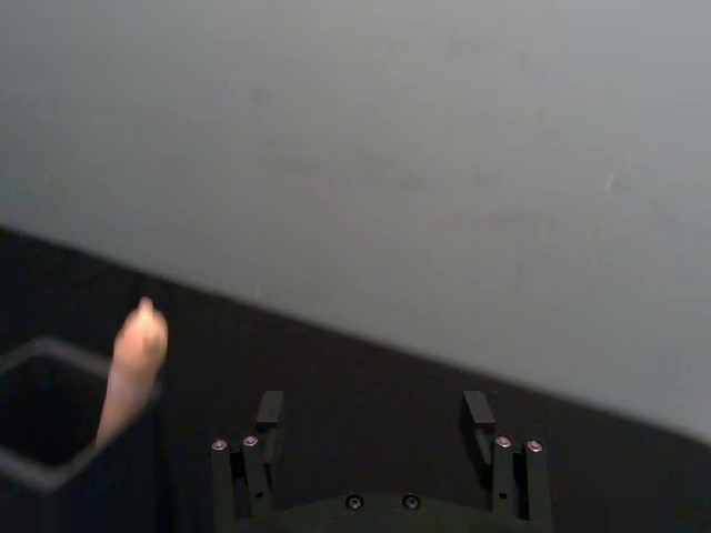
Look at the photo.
**What's the distance from my viewpoint to the surface at column 608, row 426, in inches? Roughly is fine.**
15

**Depth to the surface at column 70, row 452, please. Use inches. Roughly is fine.**
8

**Could you estimate how far the surface at column 634, row 443 is from the camera, in inches? Roughly is fine.**
14

**Between the surface at column 634, row 443 and the surface at column 116, row 229, what's the distance, in inches? Roughly is fine.**
22

**Is the surface at column 361, row 147 more remote from the camera than the surface at column 127, row 140? Write 1 for yes and 0 for no.**
0

**Determine whether the surface at column 116, row 229 is located at a distance greater than 10 in from the camera. Write 1 for yes and 0 for no.**
1

